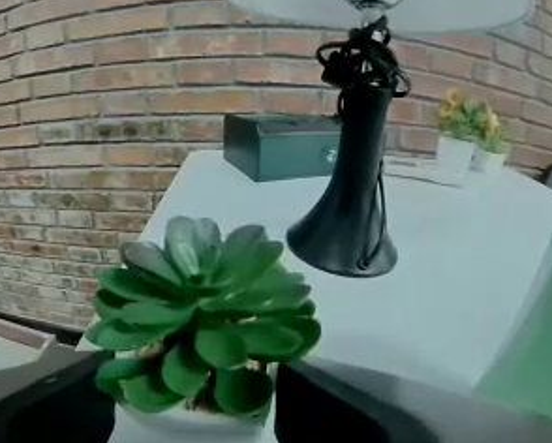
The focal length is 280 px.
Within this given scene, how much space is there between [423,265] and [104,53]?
26.47 inches

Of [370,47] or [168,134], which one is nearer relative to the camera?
[370,47]

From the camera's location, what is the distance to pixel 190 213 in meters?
0.30

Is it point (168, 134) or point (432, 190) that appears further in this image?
point (168, 134)

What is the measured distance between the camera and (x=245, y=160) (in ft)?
1.40

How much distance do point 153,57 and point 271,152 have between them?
1.196 feet

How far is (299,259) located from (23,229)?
0.86m

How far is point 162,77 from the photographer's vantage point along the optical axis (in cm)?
52.6

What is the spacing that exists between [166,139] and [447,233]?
54.6cm

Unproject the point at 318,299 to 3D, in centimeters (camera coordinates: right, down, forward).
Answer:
(3.0, 5.4, 20.1)

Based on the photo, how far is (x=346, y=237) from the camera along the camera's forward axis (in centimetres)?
23.2

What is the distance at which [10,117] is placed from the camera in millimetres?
495

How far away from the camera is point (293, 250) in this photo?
249mm

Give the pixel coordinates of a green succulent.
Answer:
[203,320]

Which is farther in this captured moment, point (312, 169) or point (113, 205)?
point (113, 205)

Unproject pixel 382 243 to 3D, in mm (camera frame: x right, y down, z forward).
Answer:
(87, 17, 238)

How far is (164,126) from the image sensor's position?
57.2 cm

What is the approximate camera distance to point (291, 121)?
440mm
